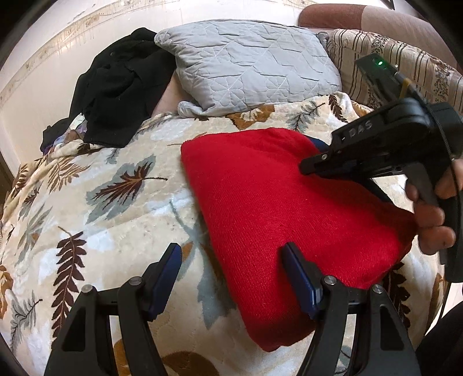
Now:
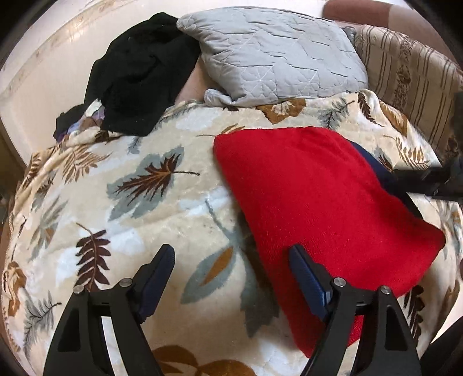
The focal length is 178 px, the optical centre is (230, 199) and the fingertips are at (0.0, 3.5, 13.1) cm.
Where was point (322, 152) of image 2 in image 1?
[279, 151]
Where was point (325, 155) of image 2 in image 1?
[282, 153]
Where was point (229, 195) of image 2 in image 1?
[191, 195]
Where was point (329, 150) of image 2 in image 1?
[286, 148]
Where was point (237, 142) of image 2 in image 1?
[200, 147]
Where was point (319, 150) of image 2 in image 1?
[276, 149]
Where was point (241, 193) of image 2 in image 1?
[203, 194]
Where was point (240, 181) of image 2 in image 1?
[202, 182]
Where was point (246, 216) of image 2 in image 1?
[204, 214]
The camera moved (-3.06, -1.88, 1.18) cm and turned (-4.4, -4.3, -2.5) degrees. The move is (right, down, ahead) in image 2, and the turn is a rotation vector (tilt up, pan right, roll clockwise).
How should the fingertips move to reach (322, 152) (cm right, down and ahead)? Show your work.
Same point in image 1: (279, 151)
Lens distortion: too large to triangulate
Depth ≈ 19.2 cm
Right of the camera ≈ 11.2 cm
Down from the camera ≈ -5.7 cm
From the fingertips = (right, down, depth) − fingertips = (11.2, -5.7, 19.2) − (0.0, 3.5, 13.1) = (11.2, -9.2, 6.1) cm
If I closed now, would that point be between the fingertips? no
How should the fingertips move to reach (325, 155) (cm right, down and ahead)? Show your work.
Same point in image 1: (282, 153)
Lens distortion: too large to triangulate
Depth ≈ 18.8 cm
Right of the camera ≈ 11.4 cm
Down from the camera ≈ -5.3 cm
From the fingertips = (right, down, depth) − fingertips = (11.4, -5.3, 18.8) − (0.0, 3.5, 13.1) = (11.4, -8.8, 5.7) cm
If I closed now, would that point be between the fingertips? no
